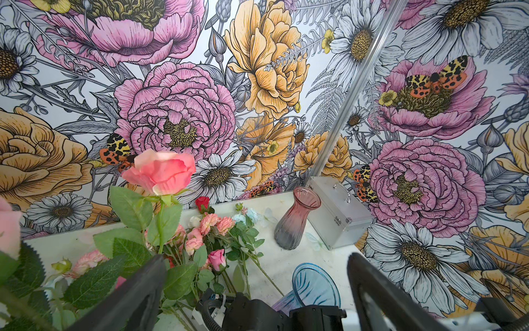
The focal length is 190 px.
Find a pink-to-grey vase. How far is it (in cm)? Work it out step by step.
Position in the image: (289, 228)
Edges: (282, 247), (311, 189)
Size in pixels = √((311 - 282)² + (247 - 189)²) = 65 px
Real size ≈ 23.0 cm
Depth = focal length × real size / size in pixels = 190 × 23.0 / 65 = 67.2 cm
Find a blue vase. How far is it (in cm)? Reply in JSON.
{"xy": [315, 290], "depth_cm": 41.0}
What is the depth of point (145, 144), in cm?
53.8
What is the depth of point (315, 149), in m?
0.970
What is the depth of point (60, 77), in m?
0.383
